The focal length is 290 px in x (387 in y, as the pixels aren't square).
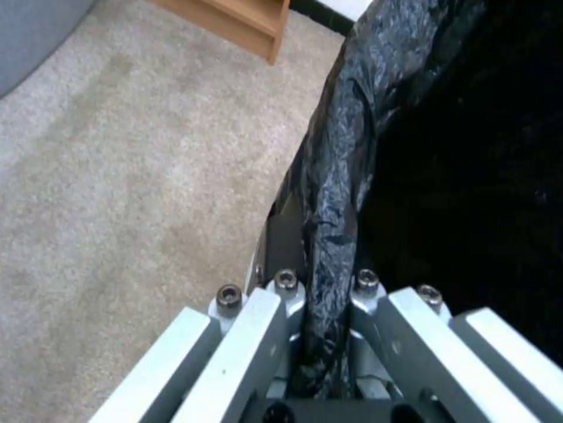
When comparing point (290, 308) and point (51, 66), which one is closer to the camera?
point (290, 308)

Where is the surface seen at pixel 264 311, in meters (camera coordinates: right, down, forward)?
(-0.005, 0.022, 0.083)

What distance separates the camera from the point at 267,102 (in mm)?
672

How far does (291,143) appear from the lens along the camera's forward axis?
63.1 cm

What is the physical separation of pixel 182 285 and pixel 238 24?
1.746 ft

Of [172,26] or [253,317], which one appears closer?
[253,317]

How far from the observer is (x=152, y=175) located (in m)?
0.474

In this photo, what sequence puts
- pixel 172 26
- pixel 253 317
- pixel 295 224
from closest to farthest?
1. pixel 253 317
2. pixel 295 224
3. pixel 172 26

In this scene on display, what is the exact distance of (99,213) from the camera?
415 mm

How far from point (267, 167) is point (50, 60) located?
42.4 centimetres

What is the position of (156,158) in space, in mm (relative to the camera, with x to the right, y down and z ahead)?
(-215, -68, 493)

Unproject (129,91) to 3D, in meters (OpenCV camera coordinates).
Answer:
(-0.290, -0.172, 0.547)

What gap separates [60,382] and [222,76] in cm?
52.8

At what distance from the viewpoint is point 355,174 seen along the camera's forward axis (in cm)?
10.7

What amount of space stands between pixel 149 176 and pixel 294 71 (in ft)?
1.511

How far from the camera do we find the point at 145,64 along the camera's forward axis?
599 mm

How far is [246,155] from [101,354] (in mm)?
342

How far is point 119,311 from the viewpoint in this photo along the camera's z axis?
0.362 metres

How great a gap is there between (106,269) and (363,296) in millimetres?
388

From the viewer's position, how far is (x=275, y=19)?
28.87 inches

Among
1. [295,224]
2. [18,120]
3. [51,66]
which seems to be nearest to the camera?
[295,224]

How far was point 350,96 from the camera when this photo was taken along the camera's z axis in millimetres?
108

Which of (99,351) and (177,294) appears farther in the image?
(177,294)
